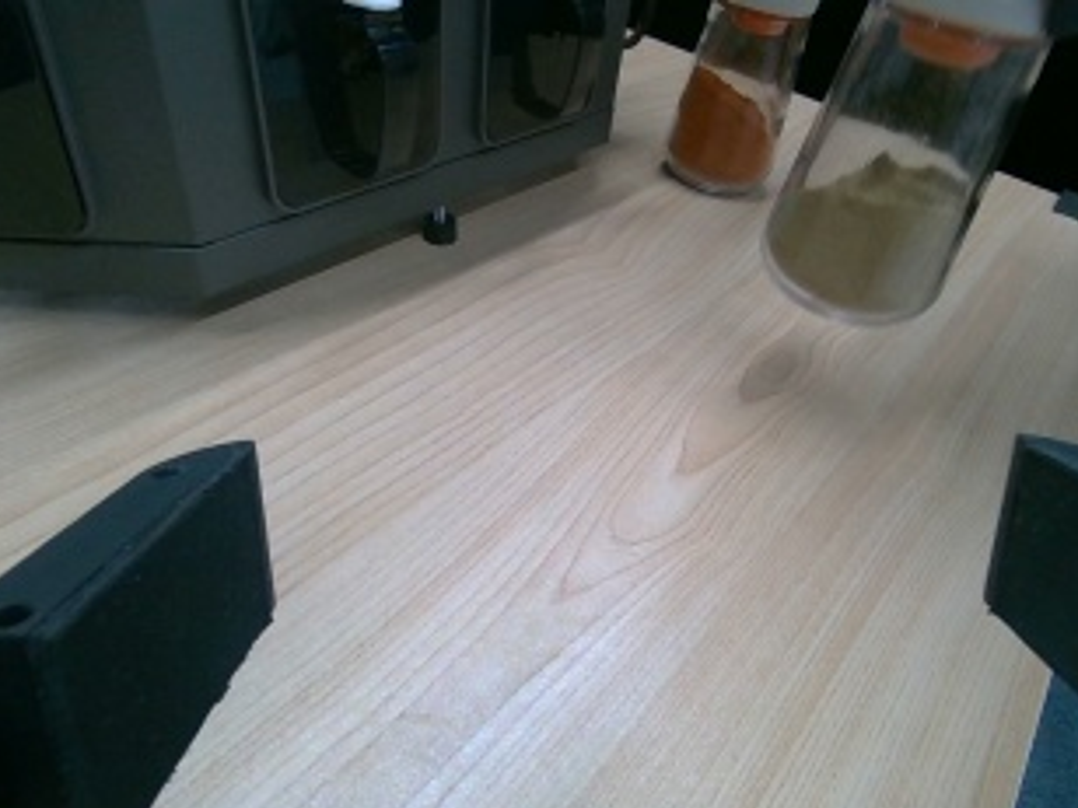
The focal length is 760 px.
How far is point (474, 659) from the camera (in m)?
0.23
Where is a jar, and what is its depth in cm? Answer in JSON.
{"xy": [894, 173], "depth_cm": 27.1}
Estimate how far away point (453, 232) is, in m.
0.41
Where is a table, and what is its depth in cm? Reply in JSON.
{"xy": [540, 526], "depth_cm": 27.4}
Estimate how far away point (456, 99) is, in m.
0.36
